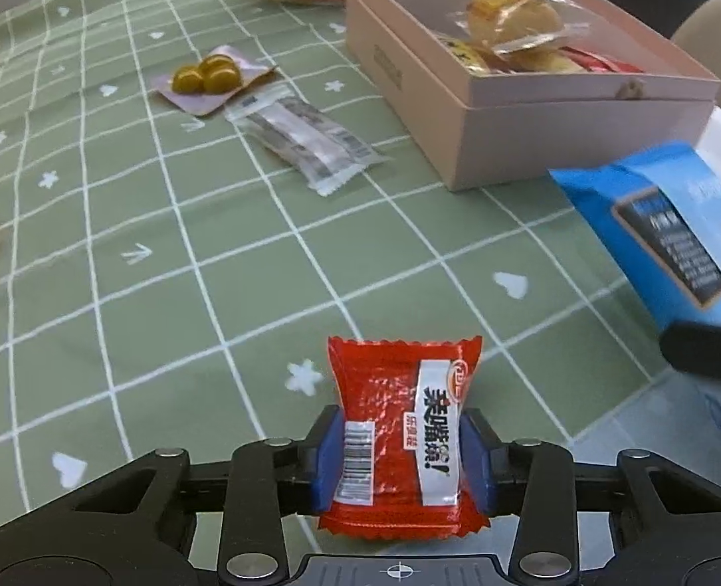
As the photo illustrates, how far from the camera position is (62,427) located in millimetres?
169

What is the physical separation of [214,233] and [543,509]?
0.660ft

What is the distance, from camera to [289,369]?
0.190 metres

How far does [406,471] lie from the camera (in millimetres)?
141

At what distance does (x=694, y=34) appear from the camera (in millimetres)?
553

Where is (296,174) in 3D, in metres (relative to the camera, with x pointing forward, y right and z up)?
(0.263, -0.035, 0.064)

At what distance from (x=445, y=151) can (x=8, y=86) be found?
43.0 centimetres

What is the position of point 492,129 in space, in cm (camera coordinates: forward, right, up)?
(22.9, 6.3, 8.1)

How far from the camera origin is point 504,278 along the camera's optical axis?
0.219 m

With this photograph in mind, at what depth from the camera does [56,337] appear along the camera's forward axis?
0.196m

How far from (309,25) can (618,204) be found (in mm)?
338

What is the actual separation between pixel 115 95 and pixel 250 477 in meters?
0.350

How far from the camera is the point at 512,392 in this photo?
0.606 feet

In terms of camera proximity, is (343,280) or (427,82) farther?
(427,82)

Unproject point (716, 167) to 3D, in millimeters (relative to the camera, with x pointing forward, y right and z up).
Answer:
(290, 260, 95)

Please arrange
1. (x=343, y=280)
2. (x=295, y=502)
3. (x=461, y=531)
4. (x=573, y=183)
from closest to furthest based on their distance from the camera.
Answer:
(x=295, y=502)
(x=461, y=531)
(x=573, y=183)
(x=343, y=280)

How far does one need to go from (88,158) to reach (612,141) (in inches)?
12.77

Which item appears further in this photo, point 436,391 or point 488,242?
point 488,242

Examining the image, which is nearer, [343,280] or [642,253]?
[642,253]

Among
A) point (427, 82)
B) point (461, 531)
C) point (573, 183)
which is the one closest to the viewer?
point (461, 531)

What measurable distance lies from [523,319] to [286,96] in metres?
0.213

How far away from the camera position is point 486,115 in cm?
22.1

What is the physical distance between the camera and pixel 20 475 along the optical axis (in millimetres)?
154
